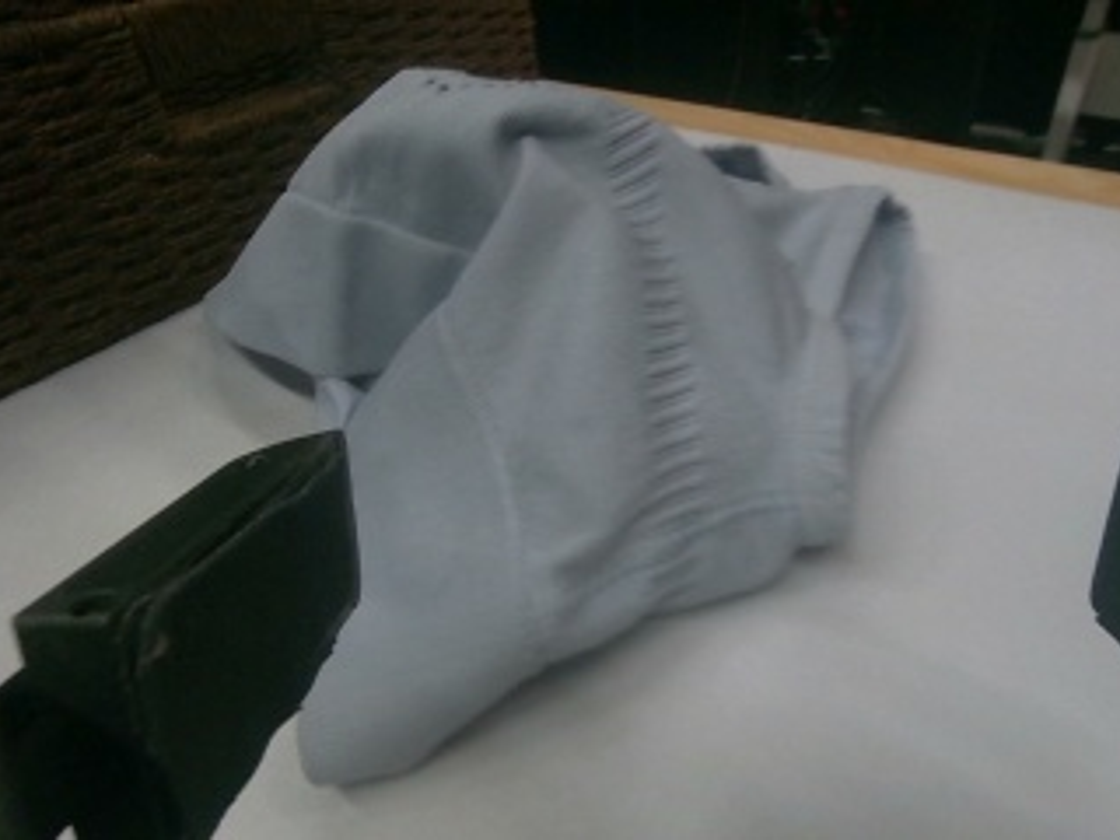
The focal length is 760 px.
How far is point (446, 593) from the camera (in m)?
0.183
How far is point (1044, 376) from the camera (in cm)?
27.6
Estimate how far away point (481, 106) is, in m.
0.206
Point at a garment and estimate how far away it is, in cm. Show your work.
Position in the image: (607, 390)
Edges: (516, 83), (634, 623)
Apparent span = sqrt((634 - 516)**2 + (623 - 83)**2) = 553 px
Real span ~ 14.7 cm
Distance from the camera = focal length * real span / apparent span = 760 * 14.7 / 553 = 20.2 cm
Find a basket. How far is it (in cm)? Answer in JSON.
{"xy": [85, 159], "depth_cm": 29.3}
